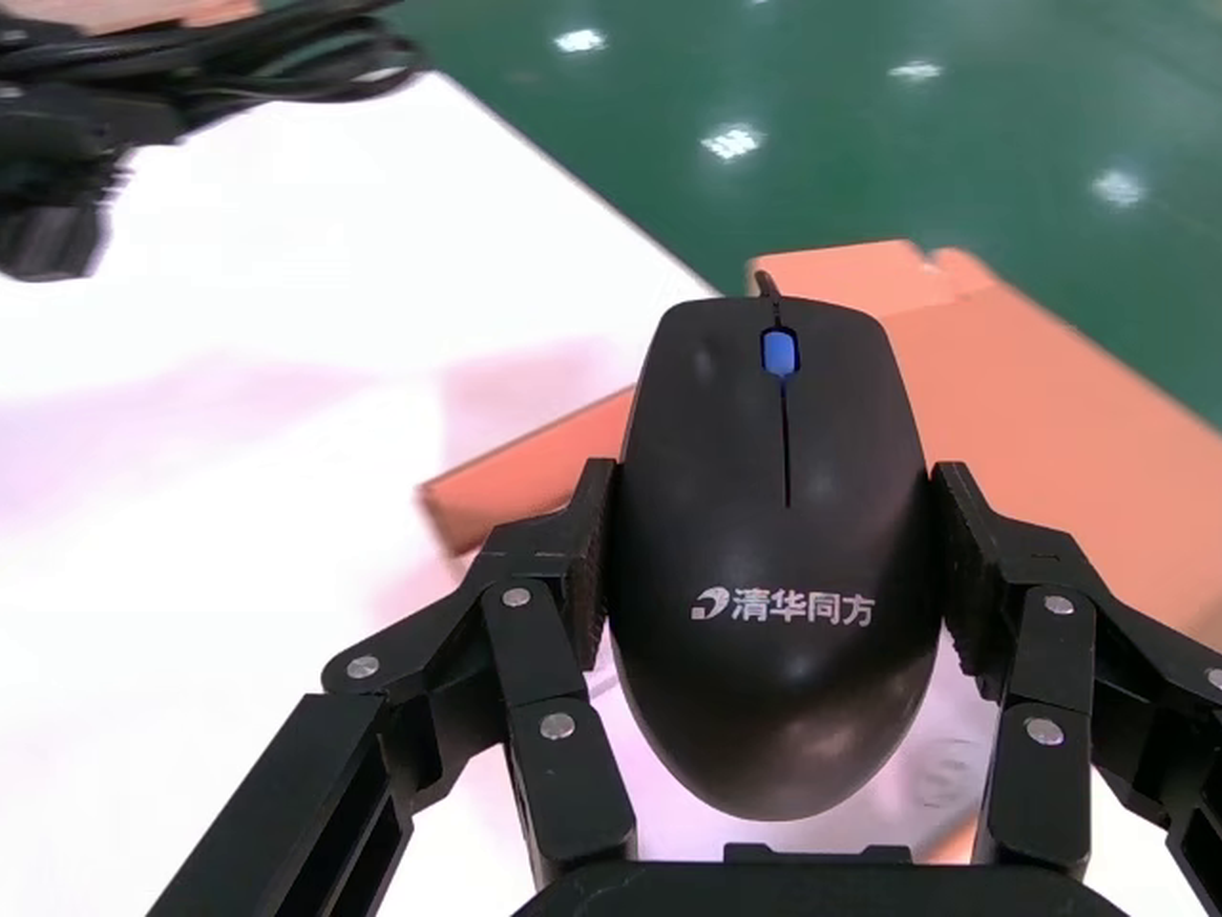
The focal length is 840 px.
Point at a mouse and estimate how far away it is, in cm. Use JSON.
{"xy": [774, 616], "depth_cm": 12.4}
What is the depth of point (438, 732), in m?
0.103
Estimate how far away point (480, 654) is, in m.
0.109
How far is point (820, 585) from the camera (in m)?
0.126
